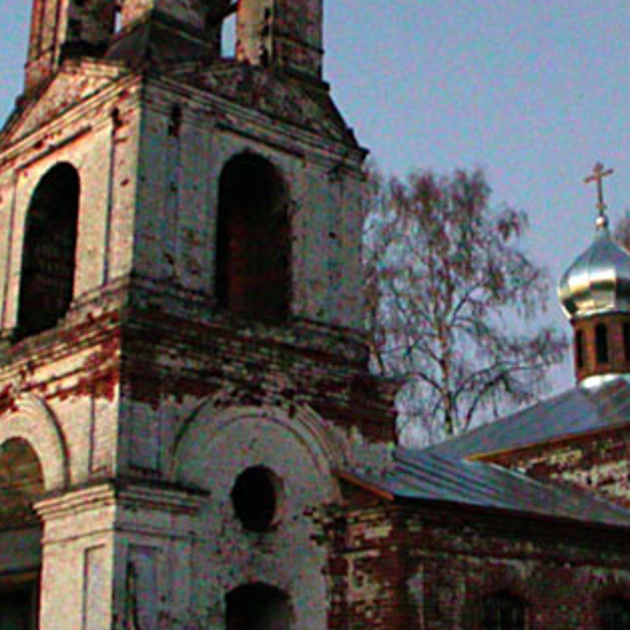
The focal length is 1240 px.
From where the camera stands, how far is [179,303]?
39.7ft

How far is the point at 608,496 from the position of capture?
57.7 ft

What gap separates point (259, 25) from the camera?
14.4 meters

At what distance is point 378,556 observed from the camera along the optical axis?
40.8 ft

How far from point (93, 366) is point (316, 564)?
9.94 feet

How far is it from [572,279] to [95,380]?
12.4 m

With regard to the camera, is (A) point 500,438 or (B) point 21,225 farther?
(A) point 500,438

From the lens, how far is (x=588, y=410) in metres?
19.1

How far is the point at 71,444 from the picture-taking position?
11.8 meters

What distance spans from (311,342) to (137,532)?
3.06 m

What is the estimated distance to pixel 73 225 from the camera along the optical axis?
46.4ft

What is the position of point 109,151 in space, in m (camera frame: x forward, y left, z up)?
(12.47, 2.08, 1.65)

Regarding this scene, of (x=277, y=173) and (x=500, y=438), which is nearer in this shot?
(x=277, y=173)

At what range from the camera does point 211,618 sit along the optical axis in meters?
11.5

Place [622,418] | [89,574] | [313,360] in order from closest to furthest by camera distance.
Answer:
[89,574] < [313,360] < [622,418]

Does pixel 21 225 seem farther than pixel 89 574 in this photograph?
Yes

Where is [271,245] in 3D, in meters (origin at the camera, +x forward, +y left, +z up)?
(13.74, 0.48, 0.77)

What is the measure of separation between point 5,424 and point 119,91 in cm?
363

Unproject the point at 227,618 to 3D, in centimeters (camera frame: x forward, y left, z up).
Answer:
(1252, 87, -302)

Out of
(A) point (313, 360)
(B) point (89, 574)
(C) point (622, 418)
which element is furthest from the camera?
(C) point (622, 418)

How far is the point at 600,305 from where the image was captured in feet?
71.3

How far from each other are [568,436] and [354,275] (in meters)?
5.94

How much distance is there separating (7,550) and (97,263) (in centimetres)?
303
